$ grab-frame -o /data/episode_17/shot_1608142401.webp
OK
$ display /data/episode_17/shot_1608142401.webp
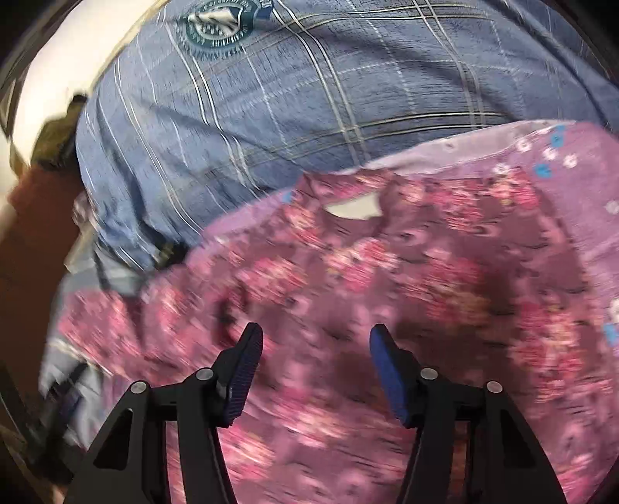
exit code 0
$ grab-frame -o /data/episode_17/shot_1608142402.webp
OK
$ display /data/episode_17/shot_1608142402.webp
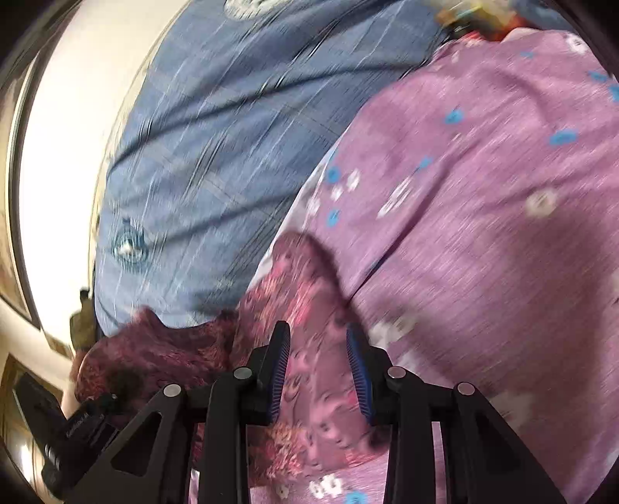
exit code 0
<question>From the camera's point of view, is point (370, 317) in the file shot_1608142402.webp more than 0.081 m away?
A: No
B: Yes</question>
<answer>B</answer>
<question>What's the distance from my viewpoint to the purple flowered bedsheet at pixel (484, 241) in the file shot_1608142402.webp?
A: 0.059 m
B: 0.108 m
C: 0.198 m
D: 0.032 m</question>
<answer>B</answer>
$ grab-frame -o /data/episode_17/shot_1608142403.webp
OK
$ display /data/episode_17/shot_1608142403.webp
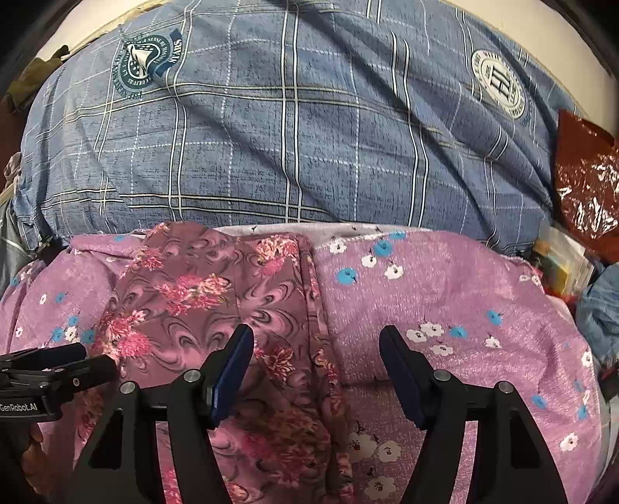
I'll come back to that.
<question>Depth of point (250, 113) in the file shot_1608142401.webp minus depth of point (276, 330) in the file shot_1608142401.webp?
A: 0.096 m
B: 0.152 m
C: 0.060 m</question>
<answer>C</answer>
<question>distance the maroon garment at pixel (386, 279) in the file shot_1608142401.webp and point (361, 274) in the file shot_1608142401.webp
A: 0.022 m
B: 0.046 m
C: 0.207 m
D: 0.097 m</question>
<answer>A</answer>
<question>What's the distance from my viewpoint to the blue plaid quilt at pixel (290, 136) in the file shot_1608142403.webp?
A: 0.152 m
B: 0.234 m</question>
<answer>B</answer>
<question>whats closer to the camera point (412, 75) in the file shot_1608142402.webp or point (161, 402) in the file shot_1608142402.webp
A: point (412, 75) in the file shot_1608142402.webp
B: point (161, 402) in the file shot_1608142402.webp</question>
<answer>B</answer>
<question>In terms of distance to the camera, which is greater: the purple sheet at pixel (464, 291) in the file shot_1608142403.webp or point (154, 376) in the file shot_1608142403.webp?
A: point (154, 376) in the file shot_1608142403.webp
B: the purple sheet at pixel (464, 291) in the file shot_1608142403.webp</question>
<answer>B</answer>
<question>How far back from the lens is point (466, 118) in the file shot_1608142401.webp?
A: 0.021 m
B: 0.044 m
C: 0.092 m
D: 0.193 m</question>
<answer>D</answer>
